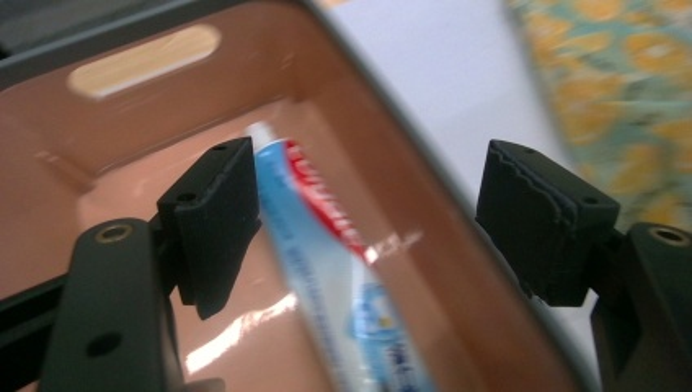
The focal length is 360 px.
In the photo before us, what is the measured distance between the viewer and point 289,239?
192 millimetres

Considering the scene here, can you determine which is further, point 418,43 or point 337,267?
point 418,43

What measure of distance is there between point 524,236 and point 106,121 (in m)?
0.232

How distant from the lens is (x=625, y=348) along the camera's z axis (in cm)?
6.6

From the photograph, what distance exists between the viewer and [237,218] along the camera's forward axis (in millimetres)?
96

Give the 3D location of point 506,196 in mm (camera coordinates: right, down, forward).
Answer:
(44, 0, 97)

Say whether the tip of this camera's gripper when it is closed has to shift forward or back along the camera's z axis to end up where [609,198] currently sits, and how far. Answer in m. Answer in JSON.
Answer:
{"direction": "back", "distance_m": 0.031}

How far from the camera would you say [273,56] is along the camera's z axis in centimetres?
23.1

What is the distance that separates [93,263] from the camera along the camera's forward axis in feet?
0.215

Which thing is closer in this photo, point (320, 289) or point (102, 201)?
point (320, 289)

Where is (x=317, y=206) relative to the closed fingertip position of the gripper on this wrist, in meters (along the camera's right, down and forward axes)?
(-0.020, 0.010, 0.082)

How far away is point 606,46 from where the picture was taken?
279 millimetres

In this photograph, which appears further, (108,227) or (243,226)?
(243,226)

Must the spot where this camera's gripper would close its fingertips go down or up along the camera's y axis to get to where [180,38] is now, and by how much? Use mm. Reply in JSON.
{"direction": "up", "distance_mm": 83}

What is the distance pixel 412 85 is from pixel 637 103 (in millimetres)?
163

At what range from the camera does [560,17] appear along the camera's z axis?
0.945 feet

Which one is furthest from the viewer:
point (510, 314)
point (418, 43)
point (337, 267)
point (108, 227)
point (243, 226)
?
point (418, 43)

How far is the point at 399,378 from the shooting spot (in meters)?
0.159

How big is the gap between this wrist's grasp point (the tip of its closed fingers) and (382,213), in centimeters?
11.9

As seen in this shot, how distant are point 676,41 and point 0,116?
1.483ft

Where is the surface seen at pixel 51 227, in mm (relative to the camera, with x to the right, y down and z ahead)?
(-166, 18, 198)

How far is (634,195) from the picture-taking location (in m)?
0.220

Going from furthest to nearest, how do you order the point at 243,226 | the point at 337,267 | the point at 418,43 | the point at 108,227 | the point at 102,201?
the point at 418,43 → the point at 102,201 → the point at 337,267 → the point at 243,226 → the point at 108,227

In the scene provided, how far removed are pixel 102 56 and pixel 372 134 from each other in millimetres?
148

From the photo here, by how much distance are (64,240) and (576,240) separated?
24.9 centimetres

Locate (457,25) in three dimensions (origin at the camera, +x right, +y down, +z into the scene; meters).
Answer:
(0.096, -0.147, 0.302)

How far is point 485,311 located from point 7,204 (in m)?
0.234
